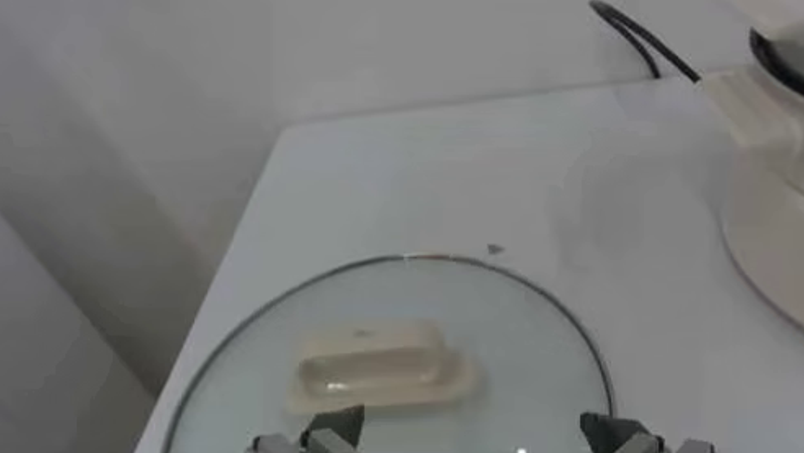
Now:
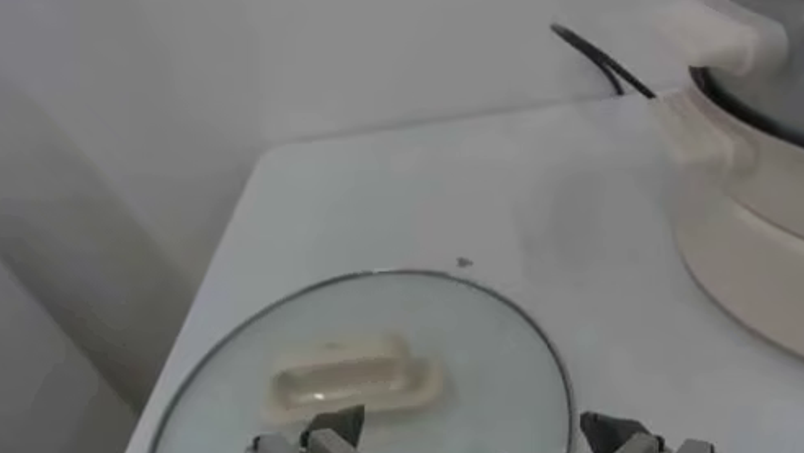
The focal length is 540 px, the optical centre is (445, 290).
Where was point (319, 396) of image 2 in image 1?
[343, 387]
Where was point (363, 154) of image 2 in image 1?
[388, 135]
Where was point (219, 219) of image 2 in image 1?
[239, 200]
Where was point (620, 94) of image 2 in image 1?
[657, 77]
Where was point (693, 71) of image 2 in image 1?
[756, 48]
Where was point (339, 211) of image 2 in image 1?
[363, 193]
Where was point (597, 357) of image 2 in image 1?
[638, 353]
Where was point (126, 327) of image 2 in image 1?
[143, 308]
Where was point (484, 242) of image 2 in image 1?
[516, 229]
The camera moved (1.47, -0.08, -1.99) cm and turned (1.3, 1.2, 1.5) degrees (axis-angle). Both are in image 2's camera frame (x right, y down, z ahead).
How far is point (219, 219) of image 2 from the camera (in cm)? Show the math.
Match in image 1: (239, 200)
Lens distortion: small
Without the rotation = (239, 200) rotated by (-1.3, -1.2, -1.5) degrees = (225, 217)
Parallax in x = 225 − 219 = 6 px, too small to triangulate
Depth ≈ 73.0 cm
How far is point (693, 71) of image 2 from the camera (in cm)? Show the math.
Match in image 1: (756, 48)
Lens distortion: small
Without the rotation = (756, 48) rotated by (-1.3, -1.2, -1.5) degrees = (732, 58)
Parallax in x = 732 − 693 = 39 px
Pixels from centre = 732 − 445 = 287 px
Depth = (focal length × move right − pixels from centre × move ahead) / parallax = (540 × 1.47 − 287 × (-1.99)) / 39 = (793.8 − (-571.13)) / 39 = 1364.93 / 39 = 35.0 cm
